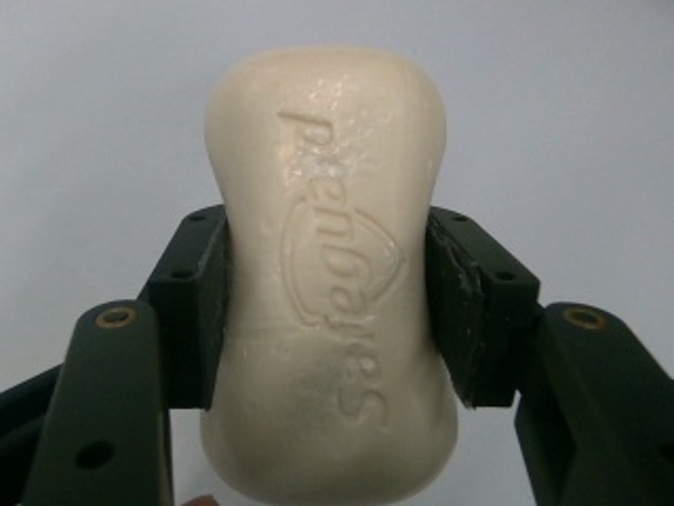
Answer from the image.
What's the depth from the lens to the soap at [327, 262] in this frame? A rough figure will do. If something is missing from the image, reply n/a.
Depth: 9 centimetres.
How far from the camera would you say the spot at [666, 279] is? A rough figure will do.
21 centimetres or so.
